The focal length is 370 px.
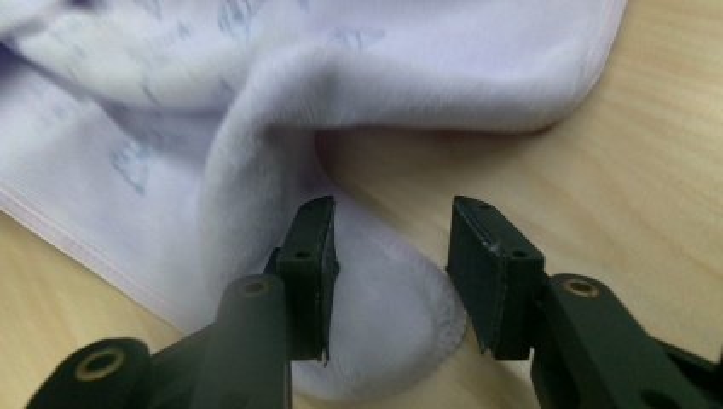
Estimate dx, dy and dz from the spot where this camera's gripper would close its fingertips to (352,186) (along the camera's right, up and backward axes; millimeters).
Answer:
(-12, 13, -23)

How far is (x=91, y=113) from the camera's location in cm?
17.2

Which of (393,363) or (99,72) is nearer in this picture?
(393,363)

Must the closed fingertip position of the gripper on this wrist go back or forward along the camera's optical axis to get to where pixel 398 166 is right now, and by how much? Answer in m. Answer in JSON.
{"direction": "forward", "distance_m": 0.033}

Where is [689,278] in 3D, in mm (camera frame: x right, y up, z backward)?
(95, -22, -106)

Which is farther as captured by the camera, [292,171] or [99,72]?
[99,72]

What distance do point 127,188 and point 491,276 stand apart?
152mm

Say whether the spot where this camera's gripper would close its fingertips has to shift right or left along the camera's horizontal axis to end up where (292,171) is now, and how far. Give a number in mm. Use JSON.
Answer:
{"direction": "left", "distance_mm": 30}

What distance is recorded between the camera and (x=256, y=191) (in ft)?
0.34

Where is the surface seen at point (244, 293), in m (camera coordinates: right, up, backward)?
(-0.021, -0.016, -0.067)

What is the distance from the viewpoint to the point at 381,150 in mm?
144

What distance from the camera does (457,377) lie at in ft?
0.37

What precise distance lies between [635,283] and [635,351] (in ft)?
0.24

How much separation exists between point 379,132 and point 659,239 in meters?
0.10

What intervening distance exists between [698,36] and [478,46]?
8.7 centimetres

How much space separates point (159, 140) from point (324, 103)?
0.10 metres

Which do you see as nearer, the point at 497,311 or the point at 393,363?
the point at 497,311

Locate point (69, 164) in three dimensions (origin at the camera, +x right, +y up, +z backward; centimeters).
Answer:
(-13.0, 1.8, -16.3)

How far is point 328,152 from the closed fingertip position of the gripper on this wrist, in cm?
4.9

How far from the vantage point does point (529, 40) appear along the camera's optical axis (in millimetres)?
127

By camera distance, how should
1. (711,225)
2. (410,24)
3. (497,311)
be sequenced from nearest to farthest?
(497,311) < (711,225) < (410,24)

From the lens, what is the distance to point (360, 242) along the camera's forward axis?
0.12 meters

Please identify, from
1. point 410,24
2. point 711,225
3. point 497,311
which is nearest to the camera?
point 497,311

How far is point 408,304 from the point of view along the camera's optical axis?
11.5cm

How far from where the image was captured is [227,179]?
99 mm

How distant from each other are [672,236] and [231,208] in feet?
0.43

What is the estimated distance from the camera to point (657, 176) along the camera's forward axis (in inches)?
4.66
